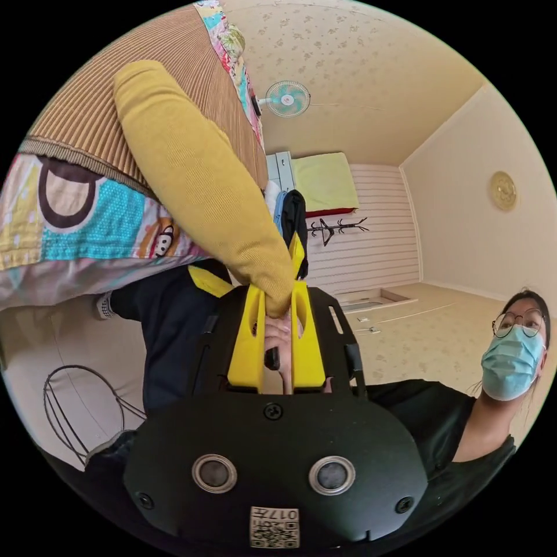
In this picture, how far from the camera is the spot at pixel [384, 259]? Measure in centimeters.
It's about 306 cm away.
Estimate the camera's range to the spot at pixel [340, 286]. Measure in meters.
3.29 m from the camera.
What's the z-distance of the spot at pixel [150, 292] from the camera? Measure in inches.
Somewhere near 13 in.
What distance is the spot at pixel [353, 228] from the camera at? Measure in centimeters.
Around 300 cm.
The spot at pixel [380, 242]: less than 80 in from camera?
no
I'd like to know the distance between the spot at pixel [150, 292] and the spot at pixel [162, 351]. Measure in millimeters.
Just about 153 mm.
